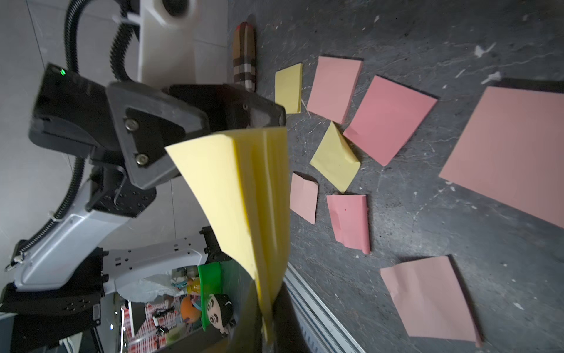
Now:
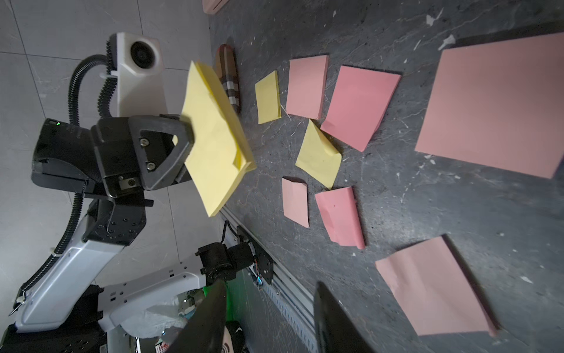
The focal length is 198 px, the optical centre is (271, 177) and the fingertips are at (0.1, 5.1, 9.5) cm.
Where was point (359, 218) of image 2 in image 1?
[368, 225]
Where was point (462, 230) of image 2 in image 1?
[468, 254]
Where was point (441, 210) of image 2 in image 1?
[451, 233]
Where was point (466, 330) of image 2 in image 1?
[454, 338]
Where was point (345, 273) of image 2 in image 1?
[346, 271]
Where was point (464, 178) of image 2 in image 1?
[480, 210]
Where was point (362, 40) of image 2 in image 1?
[402, 54]
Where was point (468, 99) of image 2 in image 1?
[501, 139]
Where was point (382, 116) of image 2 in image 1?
[410, 136]
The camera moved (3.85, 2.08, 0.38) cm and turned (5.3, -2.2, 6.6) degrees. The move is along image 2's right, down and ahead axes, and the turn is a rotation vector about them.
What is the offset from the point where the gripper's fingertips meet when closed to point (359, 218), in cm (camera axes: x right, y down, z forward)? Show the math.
Same point in image 1: (368, 225)
Lens distortion: small
With the camera's turn undone = (368, 225) rotated by (-5.3, 2.2, -6.6) degrees = (386, 233)
Parallax in x = 386 - 359 = 27 px
Pixels from centre = 386 - 271 = 115 px
Depth = (focal length × move right - pixels from centre × move ahead) / parallax = (198 × 3.85 - 115 × 0.38) / 27 = (762.3 - 43.7) / 27 = 718.6 / 27 = 26.6 cm
Right of the camera ≈ 11.8 cm
Down from the camera ≈ 5.2 cm
From the fingertips = (right, down, depth) - fingertips = (11.8, 5.2, 26.6) - (0.1, 5.1, 9.5) = (11.7, 0.1, 17.1) cm
Between the fingers? no
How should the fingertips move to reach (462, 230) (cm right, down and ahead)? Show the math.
Same point in image 1: (468, 254)
Lens distortion: small
With the camera's turn undone = (468, 254) rotated by (-5.3, 2.2, -6.6) degrees = (501, 254)
Parallax in x = 501 - 462 = 39 px
Pixels from centre = 501 - 271 = 230 px
Depth = (focal length × move right - pixels from centre × move ahead) / parallax = (198 × 3.85 - 230 × 0.38) / 39 = (762.3 - 87.4) / 39 = 674.9 / 39 = 17.3 cm
Right of the camera ≈ 16.8 cm
Down from the camera ≈ 4.3 cm
From the fingertips = (right, down, depth) - fingertips = (16.8, 4.3, 17.3) - (0.1, 5.1, 9.5) = (16.7, -0.8, 7.8) cm
Between the fingers? no
